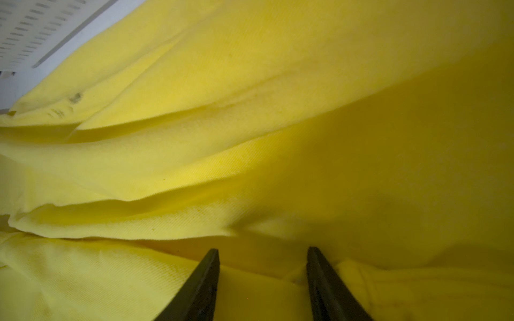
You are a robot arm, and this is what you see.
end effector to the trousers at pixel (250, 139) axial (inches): 1.1
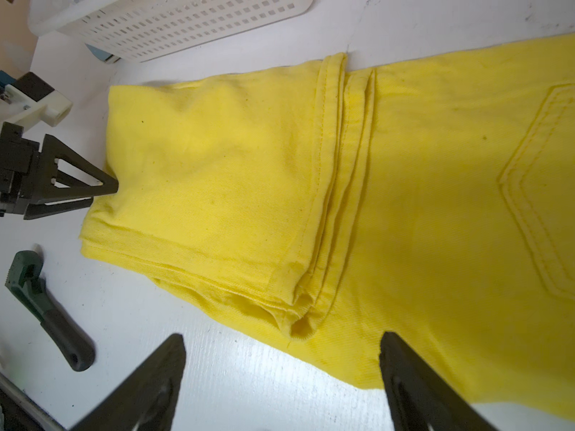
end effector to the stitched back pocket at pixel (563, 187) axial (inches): 2.7
